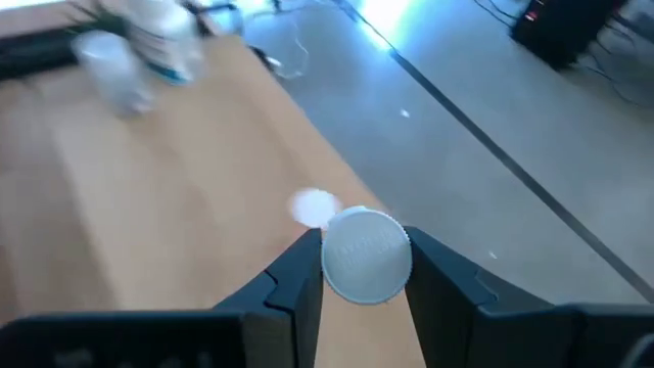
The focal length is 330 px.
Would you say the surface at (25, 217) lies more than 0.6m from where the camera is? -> no
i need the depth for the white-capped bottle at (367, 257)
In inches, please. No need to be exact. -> Measured from the camera, the white-capped bottle at (367, 257) is 4in away.
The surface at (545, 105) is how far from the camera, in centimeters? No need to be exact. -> The surface at (545, 105) has a depth from the camera of 202cm.
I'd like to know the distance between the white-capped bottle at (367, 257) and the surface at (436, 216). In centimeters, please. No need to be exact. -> A straight line from the white-capped bottle at (367, 257) to the surface at (436, 216) would be 145cm long.
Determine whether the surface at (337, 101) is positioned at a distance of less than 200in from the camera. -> yes
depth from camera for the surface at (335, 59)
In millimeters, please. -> The surface at (335, 59) sits 1956mm from the camera.
